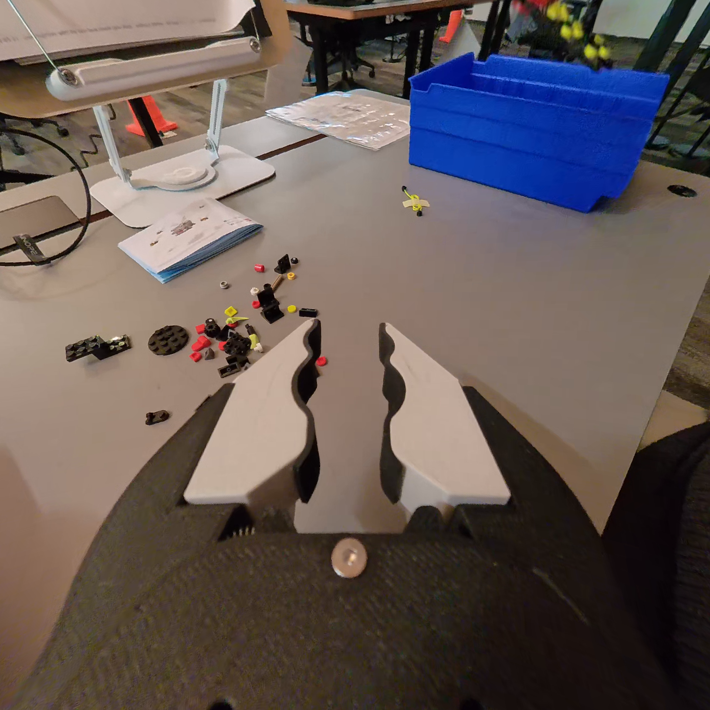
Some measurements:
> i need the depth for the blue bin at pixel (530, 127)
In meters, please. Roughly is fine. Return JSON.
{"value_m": 0.35}
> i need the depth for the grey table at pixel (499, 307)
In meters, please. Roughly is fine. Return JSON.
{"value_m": 0.29}
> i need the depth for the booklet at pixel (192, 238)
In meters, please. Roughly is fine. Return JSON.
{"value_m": 0.33}
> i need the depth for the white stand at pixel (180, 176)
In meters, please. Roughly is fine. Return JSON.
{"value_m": 0.42}
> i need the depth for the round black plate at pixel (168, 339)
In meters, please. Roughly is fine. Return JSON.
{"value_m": 0.26}
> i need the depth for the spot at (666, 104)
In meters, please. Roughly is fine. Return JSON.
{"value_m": 2.63}
